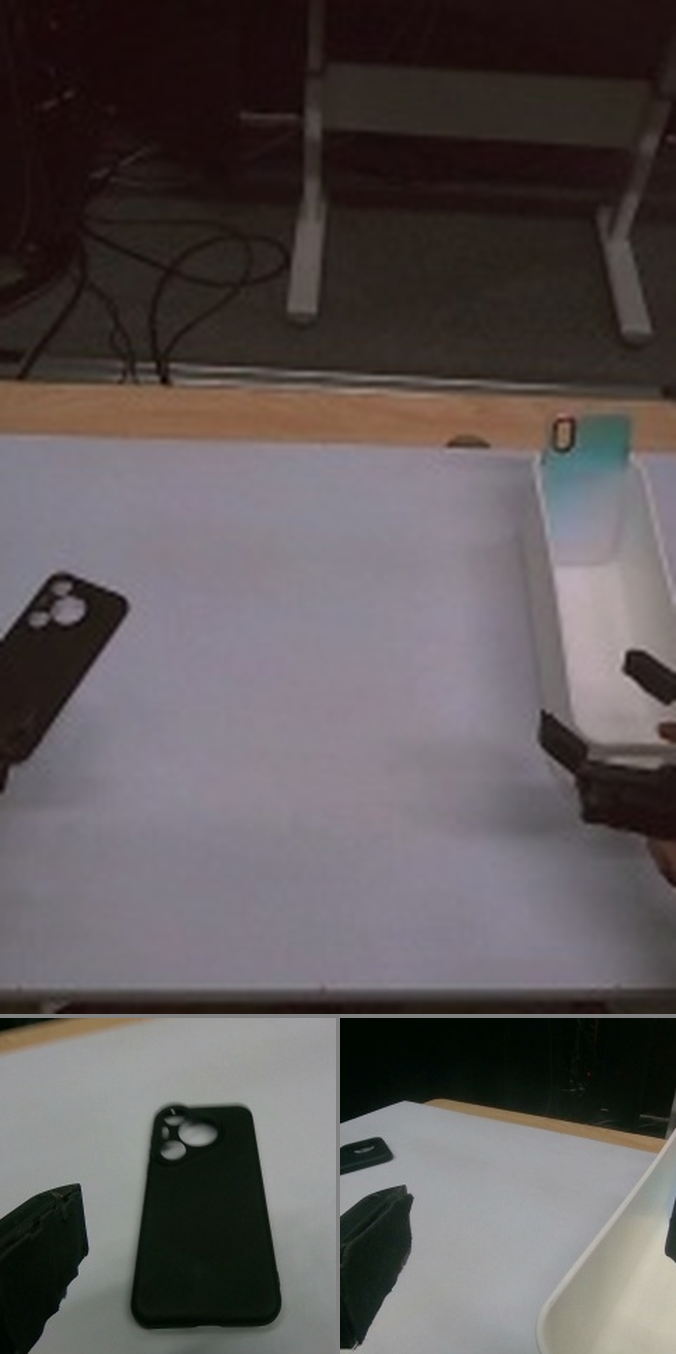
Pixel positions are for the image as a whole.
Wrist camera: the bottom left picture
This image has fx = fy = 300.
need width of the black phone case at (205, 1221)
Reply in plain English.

A gripper closing on the black phone case at (205, 1221) needs an opening of about 0.076 m.

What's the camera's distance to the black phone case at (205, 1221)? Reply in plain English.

Seen from the camera, the black phone case at (205, 1221) lies at a depth of 0.178 m.

